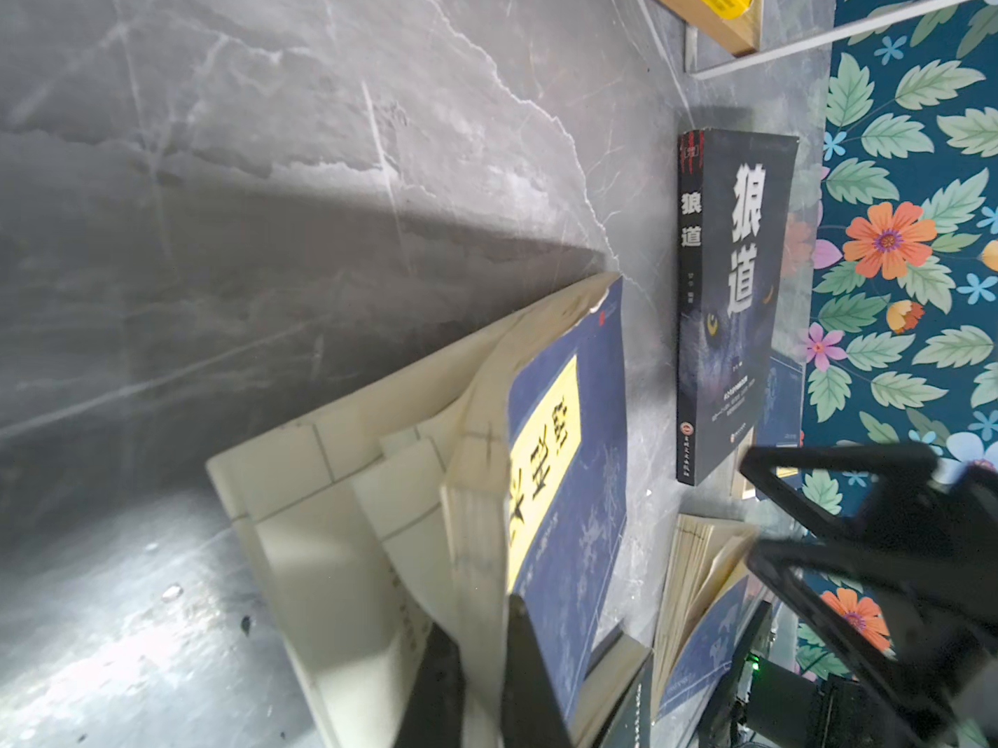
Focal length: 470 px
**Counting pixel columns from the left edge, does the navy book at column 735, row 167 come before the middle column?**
No.

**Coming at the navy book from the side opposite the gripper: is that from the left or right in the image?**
Right.

